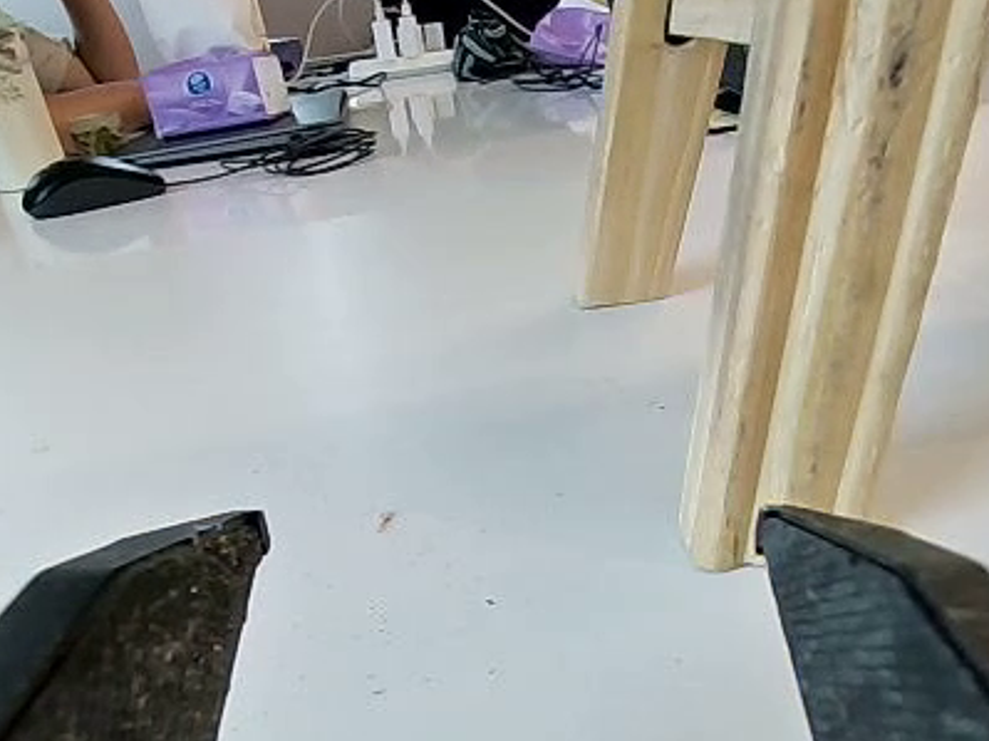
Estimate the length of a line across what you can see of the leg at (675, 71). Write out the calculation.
Real span ~ 3.9 cm
Edges: (609, 61), (715, 78)
Span in pixels = sqrt((715 - 609)**2 + (78 - 61)**2) = 107 px
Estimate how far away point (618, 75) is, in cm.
27.6
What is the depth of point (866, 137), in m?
0.138
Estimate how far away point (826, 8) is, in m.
0.132
